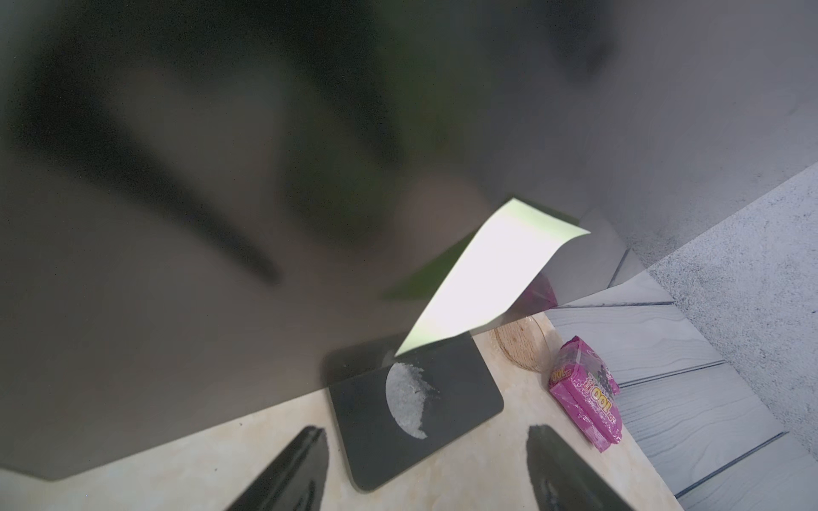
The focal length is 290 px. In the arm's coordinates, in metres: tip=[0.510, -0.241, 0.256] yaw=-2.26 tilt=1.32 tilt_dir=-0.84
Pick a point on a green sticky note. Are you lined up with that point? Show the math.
Green sticky note: pixel (512, 245)
Where the gripper would land, going straight down: below the picture
Gap right in the picture ≈ 0.018 m
Gap up in the picture ≈ 0.051 m
Picture right, in the arm's axes = (cos(yaw), sin(yaw)) = (cos(-2.26), sin(-2.26)) = (-0.636, -0.772)
Picture up, in the arm's axes = (-sin(yaw), cos(yaw)) = (0.772, -0.636)
Move = gap right × picture right + gap up × picture up = 0.018 × (-0.636, -0.772) + 0.051 × (0.772, -0.636) = (0.028, -0.046) m
New position = tip + move = (0.510, -0.241) + (0.028, -0.046) = (0.538, -0.287) m
Length of the move = √(0.028² + (-0.046)²) = 0.054 m
Lined up (within 0.02 m)? 0.054 ≥ 0.02, so no
